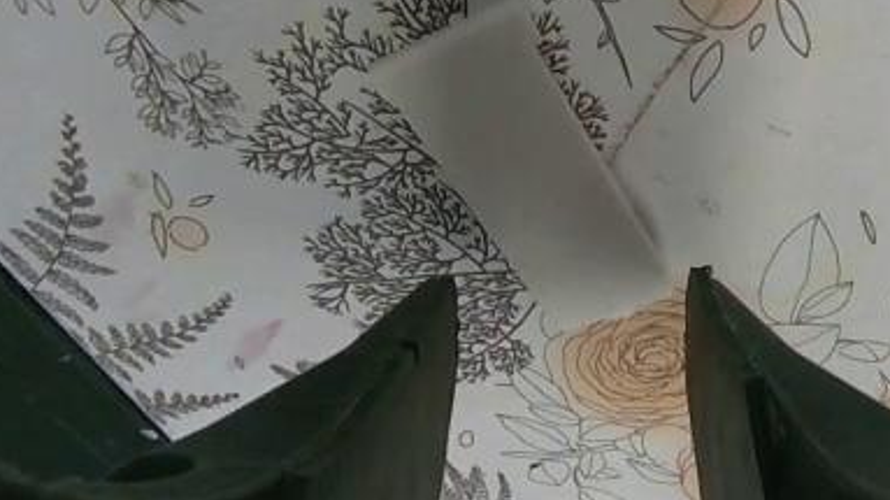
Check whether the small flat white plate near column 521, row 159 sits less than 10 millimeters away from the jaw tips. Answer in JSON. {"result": false}
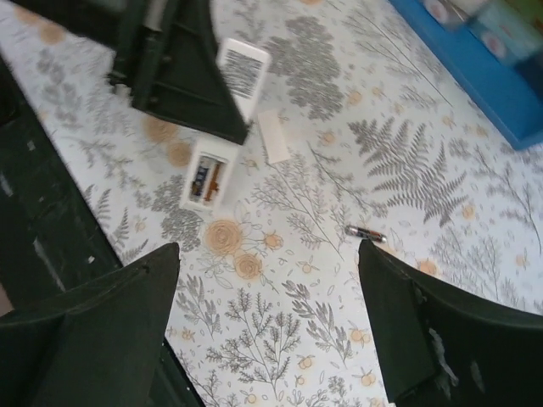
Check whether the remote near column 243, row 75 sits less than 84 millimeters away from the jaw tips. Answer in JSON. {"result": false}
